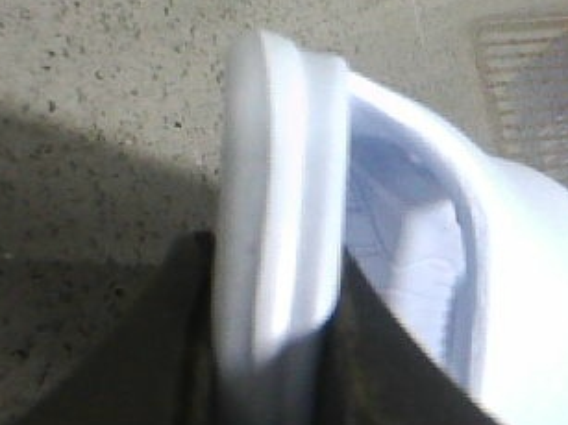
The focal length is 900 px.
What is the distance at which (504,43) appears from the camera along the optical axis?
572mm

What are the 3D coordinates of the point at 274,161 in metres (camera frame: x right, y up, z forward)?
(-0.001, 0.006, 0.105)

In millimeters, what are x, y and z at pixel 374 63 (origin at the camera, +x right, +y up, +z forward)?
(40, 65, 393)

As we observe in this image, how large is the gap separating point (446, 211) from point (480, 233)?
0.026 m

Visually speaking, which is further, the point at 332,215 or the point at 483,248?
the point at 483,248

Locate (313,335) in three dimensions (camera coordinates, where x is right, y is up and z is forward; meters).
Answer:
(0.003, -0.014, 0.105)

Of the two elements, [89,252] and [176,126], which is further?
[176,126]

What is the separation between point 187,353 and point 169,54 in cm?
19.0

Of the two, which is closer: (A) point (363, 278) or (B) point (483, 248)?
(A) point (363, 278)

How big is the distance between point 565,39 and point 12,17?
0.584 metres

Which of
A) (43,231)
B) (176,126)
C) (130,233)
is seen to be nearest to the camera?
(43,231)

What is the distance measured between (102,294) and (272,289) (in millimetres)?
128

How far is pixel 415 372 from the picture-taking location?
91mm

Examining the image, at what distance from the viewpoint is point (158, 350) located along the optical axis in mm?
90

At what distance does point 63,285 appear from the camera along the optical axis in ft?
0.703

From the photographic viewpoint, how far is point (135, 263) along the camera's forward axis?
0.777 feet

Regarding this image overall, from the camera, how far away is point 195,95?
0.276 metres

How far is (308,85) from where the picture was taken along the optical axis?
111 mm

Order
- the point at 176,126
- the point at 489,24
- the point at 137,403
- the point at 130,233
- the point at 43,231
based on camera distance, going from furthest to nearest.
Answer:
the point at 489,24
the point at 176,126
the point at 130,233
the point at 43,231
the point at 137,403

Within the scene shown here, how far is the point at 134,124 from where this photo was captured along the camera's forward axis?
0.249 m

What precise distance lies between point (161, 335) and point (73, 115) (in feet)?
0.481

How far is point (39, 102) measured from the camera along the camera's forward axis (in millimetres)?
221

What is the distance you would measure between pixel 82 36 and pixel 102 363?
0.167 meters
